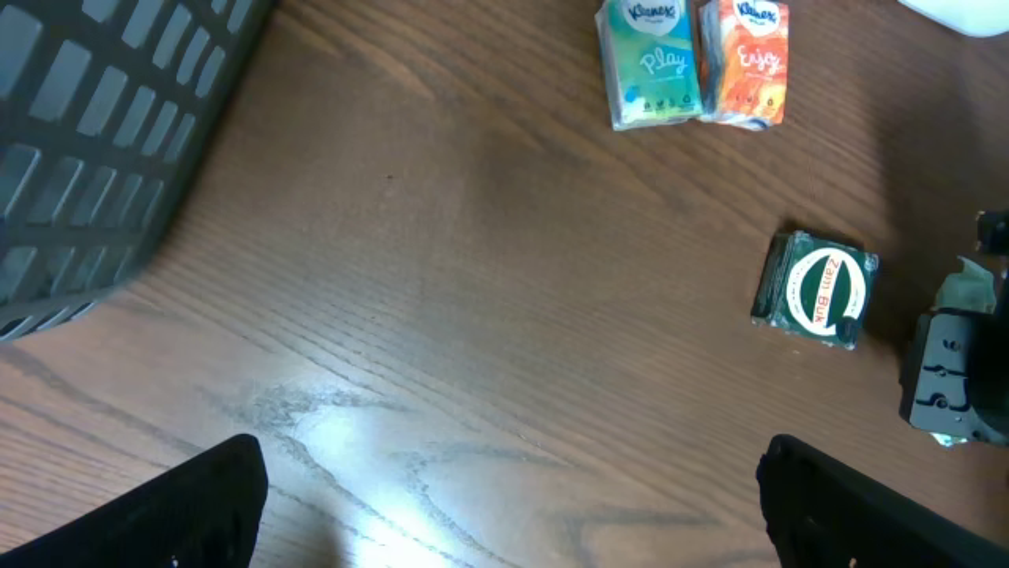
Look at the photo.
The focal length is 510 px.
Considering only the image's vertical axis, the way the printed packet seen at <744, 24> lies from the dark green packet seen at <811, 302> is up.
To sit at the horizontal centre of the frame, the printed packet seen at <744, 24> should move left.
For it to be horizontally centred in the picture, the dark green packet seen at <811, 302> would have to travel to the left.
